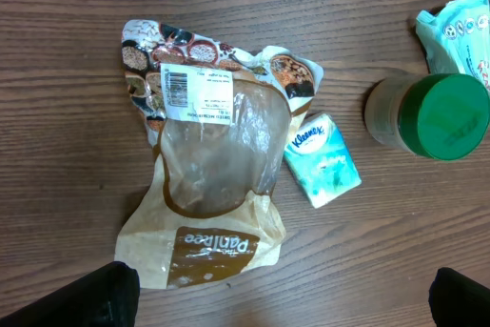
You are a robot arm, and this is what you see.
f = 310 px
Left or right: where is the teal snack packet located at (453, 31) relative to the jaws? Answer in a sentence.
The teal snack packet located at (453, 31) lies to the gripper's right.

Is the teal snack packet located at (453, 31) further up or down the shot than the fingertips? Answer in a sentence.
The teal snack packet located at (453, 31) is further up in the shot.

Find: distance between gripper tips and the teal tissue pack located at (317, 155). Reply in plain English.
Distance from the fingertips to the teal tissue pack located at (317, 155): 0.188 m.

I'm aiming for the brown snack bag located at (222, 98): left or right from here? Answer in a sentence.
The brown snack bag located at (222, 98) is positioned to the gripper's left.

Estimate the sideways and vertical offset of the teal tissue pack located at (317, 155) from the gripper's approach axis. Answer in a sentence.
To center the teal tissue pack located at (317, 155) on the tool axis, the gripper moves 0.031 m to the right and 0.036 m down.

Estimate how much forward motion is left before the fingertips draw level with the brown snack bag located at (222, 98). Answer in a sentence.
For the fingertips to be even with the brown snack bag located at (222, 98), the arm must advance 0.150 m.

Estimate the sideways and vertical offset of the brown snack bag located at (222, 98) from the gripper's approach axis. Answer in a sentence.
In the end effector's frame, pointing the fingers straight at the brown snack bag located at (222, 98) calls for a shift of 0.043 m to the left and 0.022 m up.

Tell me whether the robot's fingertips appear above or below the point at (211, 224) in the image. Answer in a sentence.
In the image, the robot's fingertips are below the point at (211, 224).

